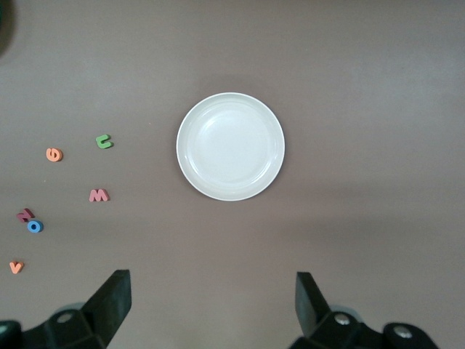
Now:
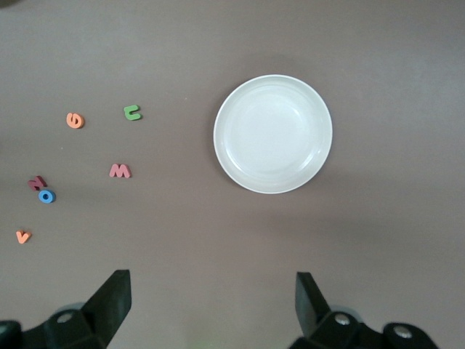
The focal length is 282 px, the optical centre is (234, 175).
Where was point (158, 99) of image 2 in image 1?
[125, 127]
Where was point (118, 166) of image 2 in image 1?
[96, 191]
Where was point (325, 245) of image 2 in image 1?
[298, 244]
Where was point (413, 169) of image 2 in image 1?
[367, 163]
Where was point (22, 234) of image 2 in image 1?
[15, 264]
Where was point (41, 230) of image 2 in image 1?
[33, 258]
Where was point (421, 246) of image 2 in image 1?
[389, 236]
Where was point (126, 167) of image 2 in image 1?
[103, 191]
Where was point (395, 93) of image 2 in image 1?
[338, 96]
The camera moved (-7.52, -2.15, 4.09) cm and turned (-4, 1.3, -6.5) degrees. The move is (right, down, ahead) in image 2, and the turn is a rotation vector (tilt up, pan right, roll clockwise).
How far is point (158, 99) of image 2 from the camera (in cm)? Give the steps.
Same point in image 1: (125, 127)
Lens distortion: small
Corrected for the turn = (125, 127) rotated by (4, -1.3, 6.5) degrees = (123, 93)
Parallax in x = 123 − 158 = -35 px
Pixels from centre = 123 − 234 = -111 px
Depth = (focal length × move right − pixels from centre × move ahead) ÷ parallax = (282 × (-7.52) − (-111) × 4.09) ÷ (-35) = (-2120.64 − (-453.99)) ÷ (-35) = -1666.65 ÷ (-35) = 47.6 cm
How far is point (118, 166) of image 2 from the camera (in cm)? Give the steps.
Same point in image 1: (96, 191)
Lens distortion: small
Corrected for the turn = (96, 191) rotated by (4, -1.3, 6.5) degrees = (88, 155)
Parallax in x = 88 − 118 = -30 px
Pixels from centre = 88 − 234 = -146 px
Depth = (focal length × move right − pixels from centre × move ahead) ÷ parallax = (282 × (-7.52) − (-146) × 4.09) ÷ (-30) = (-2120.64 − (-597.14)) ÷ (-30) = -1523.5 ÷ (-30) = 50.8 cm
